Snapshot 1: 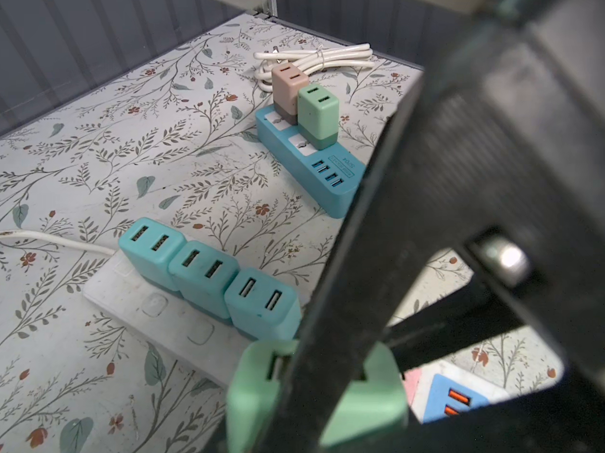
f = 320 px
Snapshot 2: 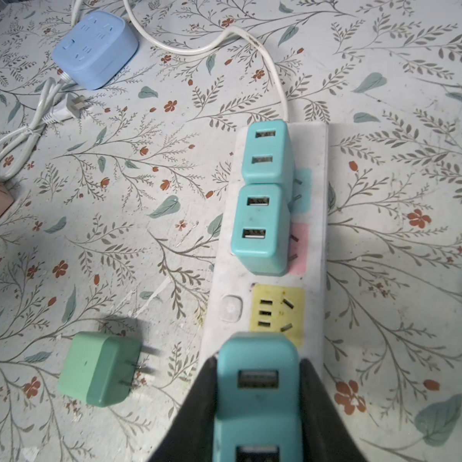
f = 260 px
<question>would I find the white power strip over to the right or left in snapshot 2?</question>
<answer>Right</answer>
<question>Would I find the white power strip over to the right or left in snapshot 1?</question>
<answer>Left</answer>
